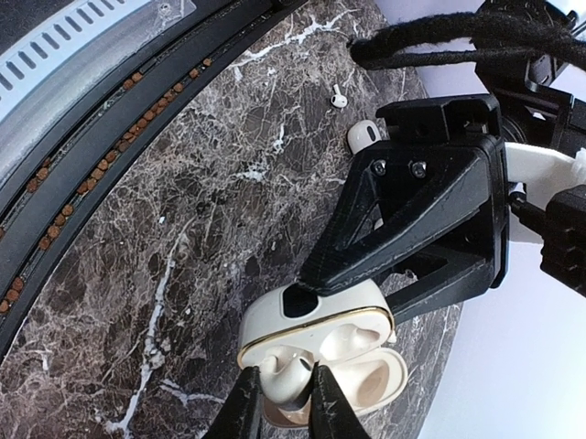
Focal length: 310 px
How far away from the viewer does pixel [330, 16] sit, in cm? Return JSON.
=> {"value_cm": 35.4}
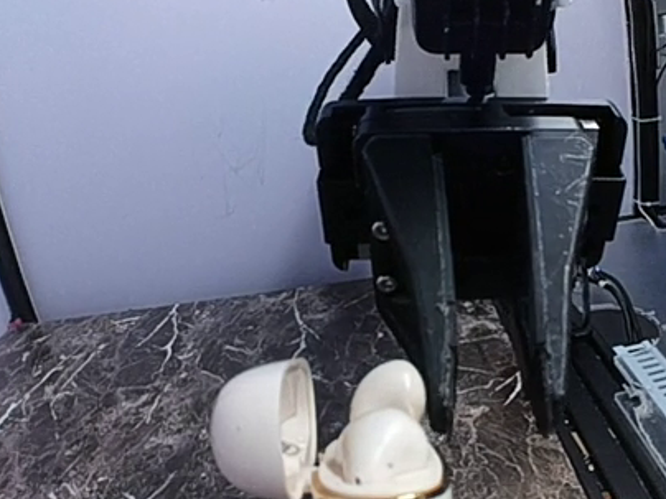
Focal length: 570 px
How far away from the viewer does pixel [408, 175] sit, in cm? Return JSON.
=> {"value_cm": 15.3}
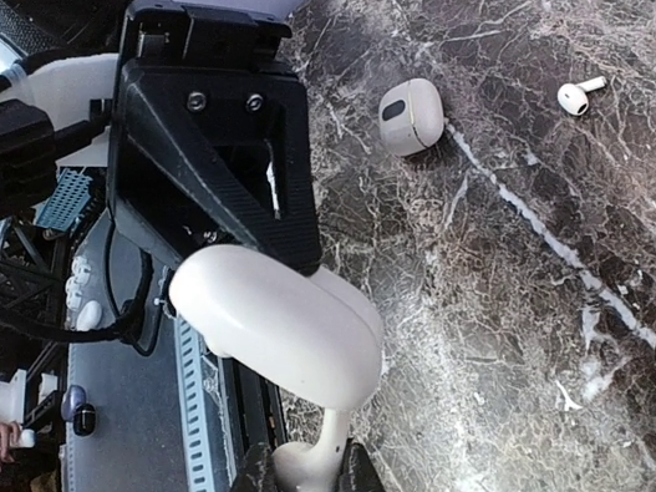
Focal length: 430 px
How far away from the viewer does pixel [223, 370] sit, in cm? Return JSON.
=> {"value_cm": 33.5}
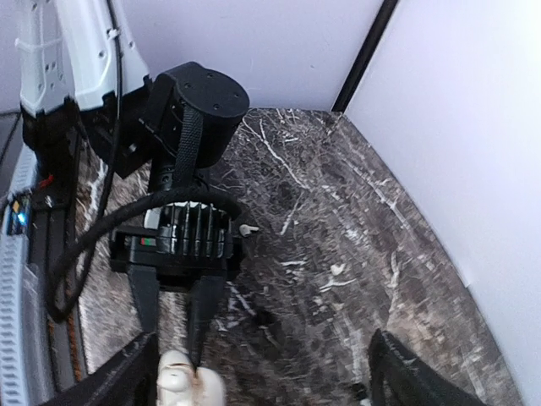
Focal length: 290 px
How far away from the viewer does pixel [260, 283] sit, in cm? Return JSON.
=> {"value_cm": 40.6}
